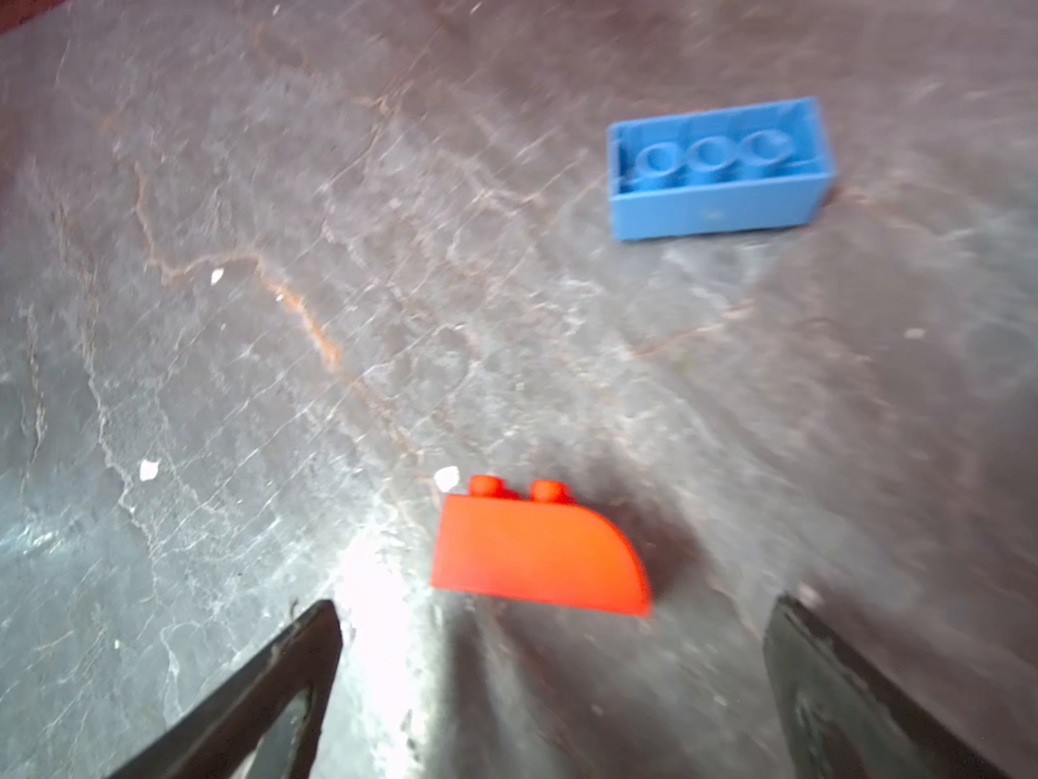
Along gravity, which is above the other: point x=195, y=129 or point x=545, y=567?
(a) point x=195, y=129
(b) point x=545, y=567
(b) point x=545, y=567
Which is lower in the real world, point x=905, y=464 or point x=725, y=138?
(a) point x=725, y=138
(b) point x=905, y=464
(b) point x=905, y=464
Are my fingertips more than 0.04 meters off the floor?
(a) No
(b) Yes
(a) No
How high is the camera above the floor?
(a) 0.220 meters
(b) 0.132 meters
(b) 0.132 meters
